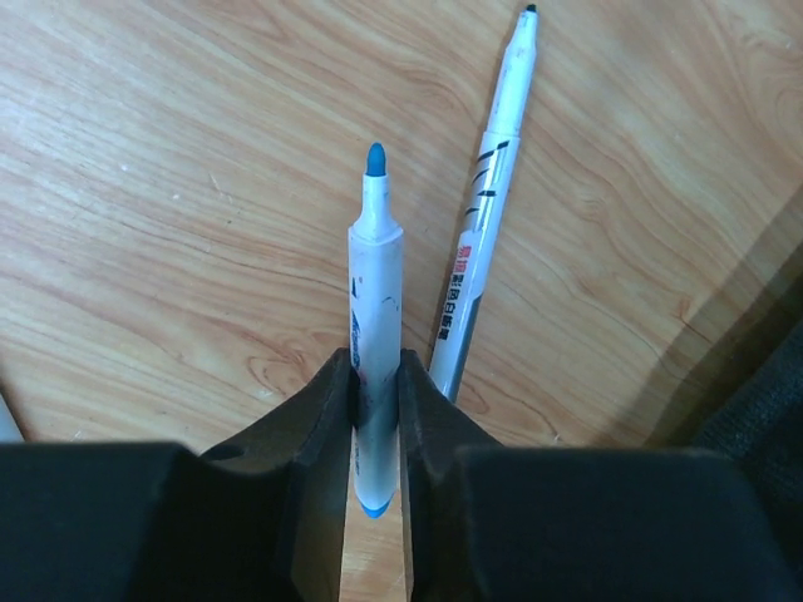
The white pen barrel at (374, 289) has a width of 1.2 centimeters.
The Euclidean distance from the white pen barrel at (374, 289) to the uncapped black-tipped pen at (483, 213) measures 4.2 centimeters.
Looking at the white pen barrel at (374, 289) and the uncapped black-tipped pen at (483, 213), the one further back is the uncapped black-tipped pen.
